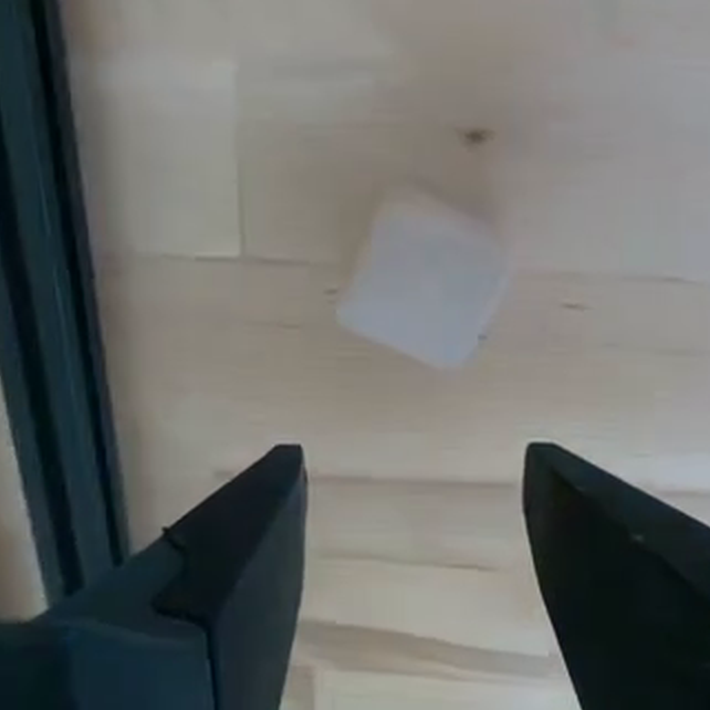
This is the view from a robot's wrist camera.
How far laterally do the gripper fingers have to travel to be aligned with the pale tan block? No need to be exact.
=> 1 cm to the right, roughly.
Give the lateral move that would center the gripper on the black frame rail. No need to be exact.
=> 9 cm to the left, approximately.
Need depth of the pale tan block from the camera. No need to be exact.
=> About 18 cm from the camera.
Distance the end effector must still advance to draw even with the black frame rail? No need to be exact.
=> Roughly 8 cm.
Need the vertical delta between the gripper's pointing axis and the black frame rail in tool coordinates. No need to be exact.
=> Shift 1 cm up to line up.
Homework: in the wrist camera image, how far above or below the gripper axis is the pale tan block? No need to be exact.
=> Target offset 1 cm up.
